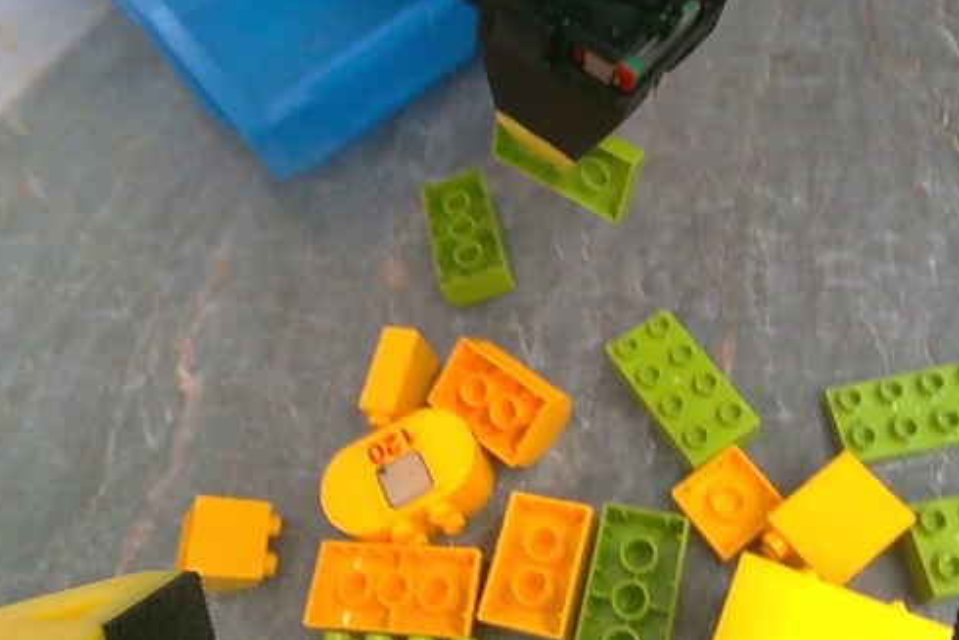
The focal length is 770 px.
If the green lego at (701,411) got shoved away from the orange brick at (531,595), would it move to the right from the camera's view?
yes

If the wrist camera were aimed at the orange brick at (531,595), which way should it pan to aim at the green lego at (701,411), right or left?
right

